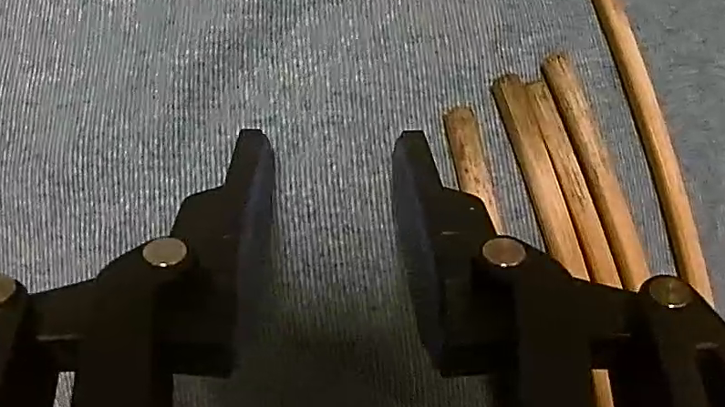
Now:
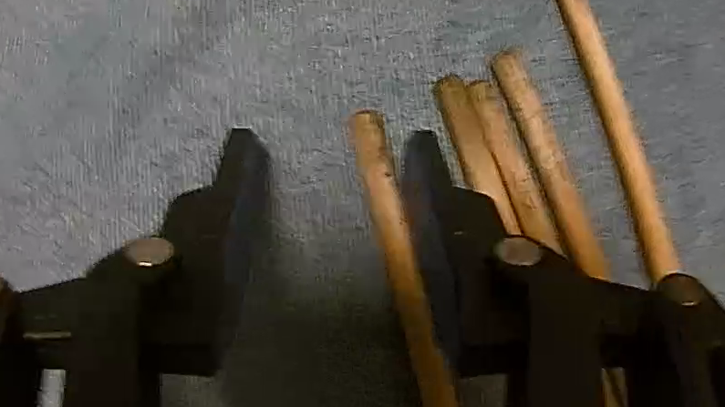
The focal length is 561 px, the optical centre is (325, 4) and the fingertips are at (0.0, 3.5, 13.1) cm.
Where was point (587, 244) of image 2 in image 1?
[628, 234]
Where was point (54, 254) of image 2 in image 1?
[109, 240]
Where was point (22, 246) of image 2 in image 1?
[70, 232]
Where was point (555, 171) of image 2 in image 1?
[601, 166]
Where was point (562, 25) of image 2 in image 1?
[601, 34]
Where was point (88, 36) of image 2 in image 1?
[151, 20]
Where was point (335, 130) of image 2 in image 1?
[401, 123]
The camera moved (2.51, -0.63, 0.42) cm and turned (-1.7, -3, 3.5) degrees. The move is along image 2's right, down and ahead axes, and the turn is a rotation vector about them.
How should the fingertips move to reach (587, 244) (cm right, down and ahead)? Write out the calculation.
In image 1: (628, 234)
Lens distortion: too large to triangulate
Estimated depth ~ 11.2 cm
Right of the camera ~ 6.1 cm
Down from the camera ~ 5.6 cm
From the fingertips = (right, down, depth) - fingertips = (6.1, 5.6, 11.2) - (0.0, 3.5, 13.1) = (6.1, 2.1, -1.9) cm
Between the fingers? no
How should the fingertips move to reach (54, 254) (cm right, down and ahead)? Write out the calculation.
In image 1: (109, 240)
Lens distortion: too large to triangulate
Estimated depth ~ 11.4 cm
Right of the camera ~ -6.5 cm
Down from the camera ~ 6.0 cm
From the fingertips = (right, down, depth) - fingertips = (-6.5, 6.0, 11.4) - (0.0, 3.5, 13.1) = (-6.5, 2.5, -1.7) cm
Between the fingers? no
